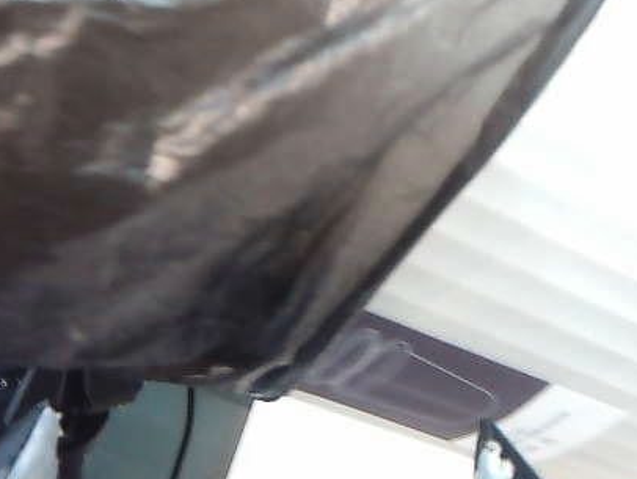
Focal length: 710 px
Q: lateral offset of the purple label near x=422, y=377 from the end effector's fingertips. No need to be exact.
Right 3 centimeters.
Alignment to the shiny bag near x=181, y=63, two components please: lateral and vertical. No need to be exact.
Left 1 centimeter; up 4 centimeters.
What is the depth gap between the gripper fingertips and the purple label near x=422, y=377, along the approach direction only? No need to be exact.
Approx. 5 centimeters.
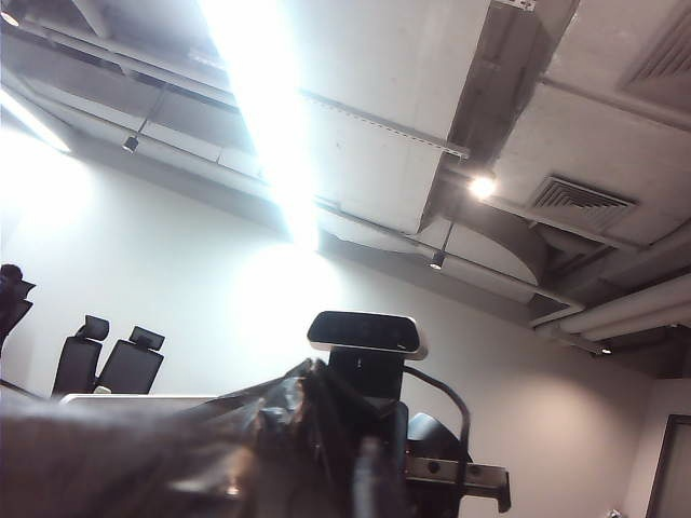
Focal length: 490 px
What is the depth gap between the gripper fingertips and the stand near x=363, y=368, along the approach direction only? No need to be exact.
Approx. 17 centimeters.
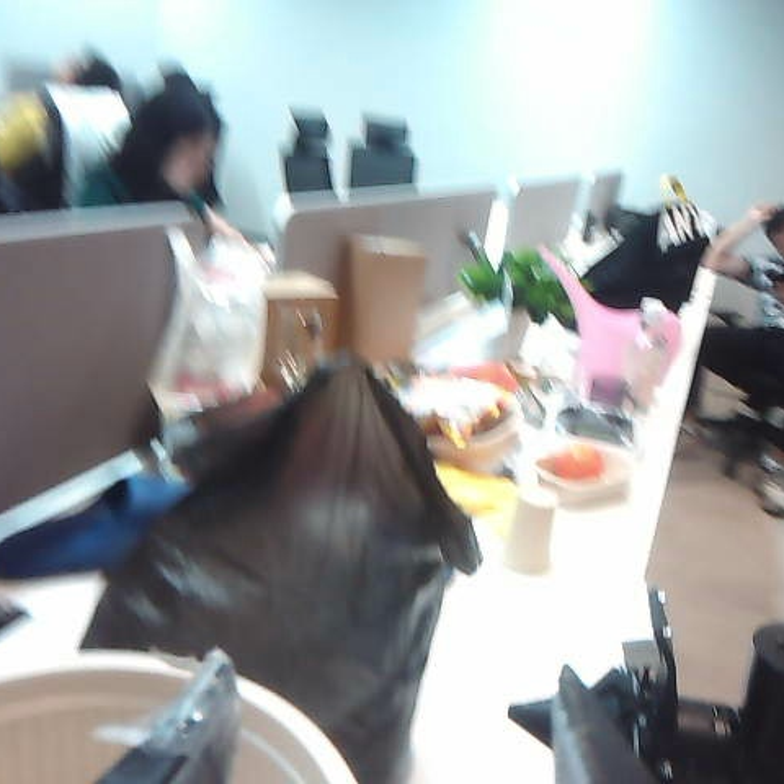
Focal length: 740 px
What is the depth gap between the gripper fingertips and the bag near x=304, y=539, along the approach direction only? No need to be exact.
Approx. 31 centimeters.
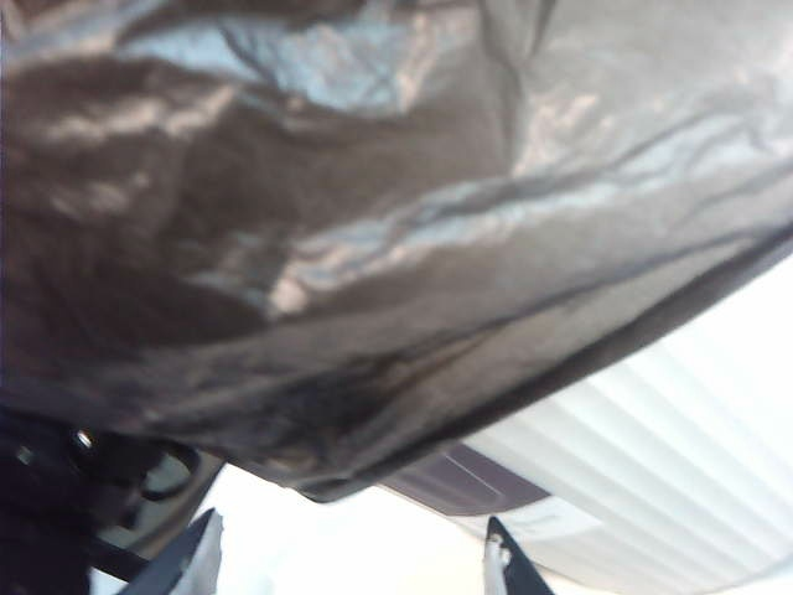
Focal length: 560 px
What is the depth gap between the gripper fingertips and the can near x=669, y=459, along the approach direction only? No need to be exact.
Approx. 5 centimeters.
